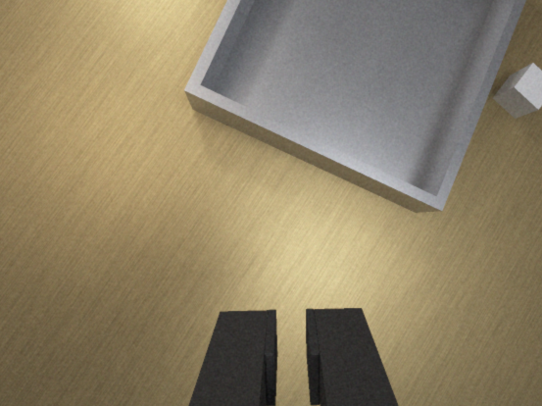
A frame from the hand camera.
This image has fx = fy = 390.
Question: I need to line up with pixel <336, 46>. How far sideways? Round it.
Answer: 4 cm right

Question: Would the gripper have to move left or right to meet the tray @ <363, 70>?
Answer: right

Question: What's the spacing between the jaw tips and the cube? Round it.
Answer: ~26 cm

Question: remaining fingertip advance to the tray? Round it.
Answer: ~20 cm

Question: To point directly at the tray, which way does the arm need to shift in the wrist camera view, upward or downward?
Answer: up

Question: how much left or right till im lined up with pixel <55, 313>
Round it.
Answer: 15 cm left

